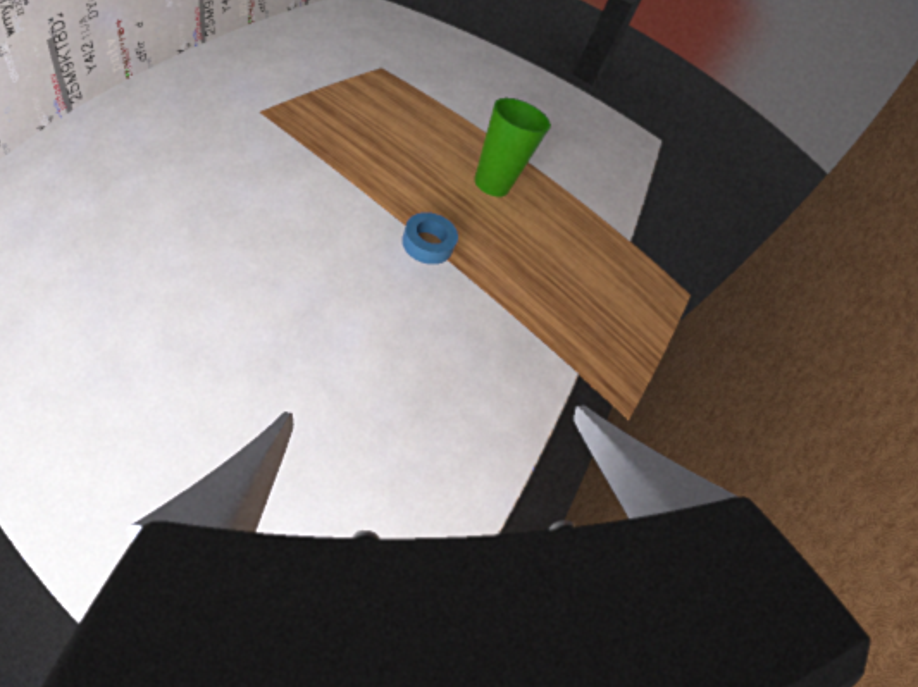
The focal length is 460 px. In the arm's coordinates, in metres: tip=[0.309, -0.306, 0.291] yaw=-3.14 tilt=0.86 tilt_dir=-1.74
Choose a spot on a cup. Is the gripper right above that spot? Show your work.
Cup: at (508, 145)
Spot straight below the gripper: (363, 510)
Gap right in the picture ≈ 0.134 m
Gap up in the picture ≈ 0.355 m
Picture right, in the arm's axes = (cos(yaw), sin(yaw)) = (cos(-3.14), sin(-3.14)) = (-1.000, -0.002)
Picture up, in the arm's axes = (-sin(yaw), cos(yaw)) = (0.002, -1.000)
Move = gap right * picture right + gap up * picture up = 0.134 * (-1.000, -0.002) + 0.355 * (0.002, -1.000) = (-0.133, -0.355) m
New position = tip + move = (0.309, -0.306) + (-0.133, -0.355) = (0.176, -0.661) m
Distance to move = sqrt((-0.133)^2 + (-0.355)^2) = 0.379 m
Lined up (within 0.02 m)? 0.379 >= 0.02, so no
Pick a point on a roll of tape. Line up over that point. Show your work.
Roll of tape: at (433, 228)
Spot straight below the gripper: (363, 510)
Gap right in the picture ≈ 0.062 m
Gap up in the picture ≈ 0.283 m
Picture right, in the arm's axes = (cos(yaw), sin(yaw)) = (cos(-3.14), sin(-3.14)) = (-1.000, -0.002)
Picture up, in the arm's axes = (-sin(yaw), cos(yaw)) = (0.002, -1.000)
Move = gap right * picture right + gap up * picture up = 0.062 * (-1.000, -0.002) + 0.283 * (0.002, -1.000) = (-0.061, -0.283) m
New position = tip + move = (0.309, -0.306) + (-0.061, -0.283) = (0.248, -0.589) m
Distance to move = sqrt((-0.061)^2 + (-0.283)^2) = 0.289 m
Already lined up (within 0.02 m)? 0.289 >= 0.02, so no
